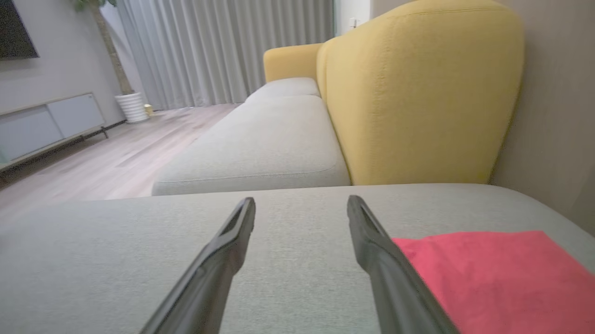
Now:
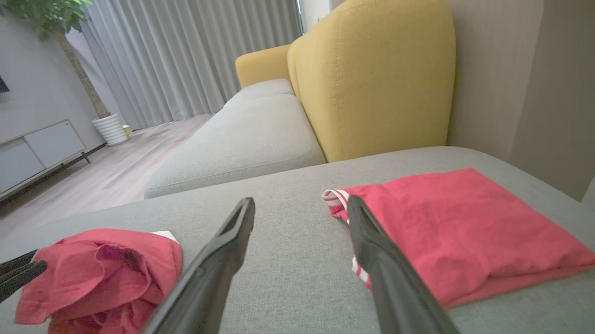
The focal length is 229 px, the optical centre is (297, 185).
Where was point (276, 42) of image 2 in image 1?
[307, 39]
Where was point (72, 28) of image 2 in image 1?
[107, 3]
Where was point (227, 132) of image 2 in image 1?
[247, 131]
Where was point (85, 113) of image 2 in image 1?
[109, 88]
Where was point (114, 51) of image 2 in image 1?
[145, 29]
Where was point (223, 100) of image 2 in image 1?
[246, 92]
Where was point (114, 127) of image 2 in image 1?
[136, 105]
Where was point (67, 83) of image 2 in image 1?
[96, 56]
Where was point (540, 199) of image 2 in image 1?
out of view
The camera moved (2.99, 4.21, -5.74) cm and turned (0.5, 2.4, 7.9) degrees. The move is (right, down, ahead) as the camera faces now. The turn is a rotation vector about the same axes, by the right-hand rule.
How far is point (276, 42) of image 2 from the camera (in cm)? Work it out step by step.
In image 1: (307, 39)
Lens distortion: small
Corrected for the turn = (307, 39) rotated by (-0.5, -2.4, -7.9) degrees = (277, 42)
Disparity in x = 277 - 276 = 1 px, too small to triangulate
Depth: about 334.1 cm
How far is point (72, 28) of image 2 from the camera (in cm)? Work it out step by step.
In image 1: (107, 3)
Lens distortion: too large to triangulate
Depth: about 283.1 cm
